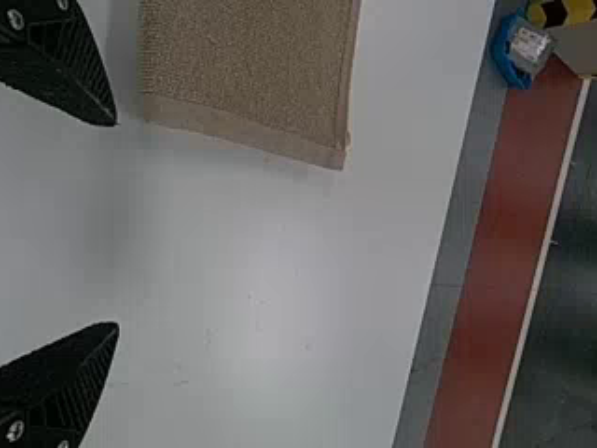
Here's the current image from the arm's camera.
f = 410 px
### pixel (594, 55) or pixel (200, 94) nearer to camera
pixel (200, 94)

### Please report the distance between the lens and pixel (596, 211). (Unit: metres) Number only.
3.16

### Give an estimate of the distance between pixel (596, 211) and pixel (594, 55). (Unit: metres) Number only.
1.45

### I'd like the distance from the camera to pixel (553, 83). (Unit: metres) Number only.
2.34

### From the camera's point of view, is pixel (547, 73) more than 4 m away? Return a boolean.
false

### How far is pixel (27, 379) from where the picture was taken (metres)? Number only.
0.13

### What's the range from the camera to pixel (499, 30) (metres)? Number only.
1.88

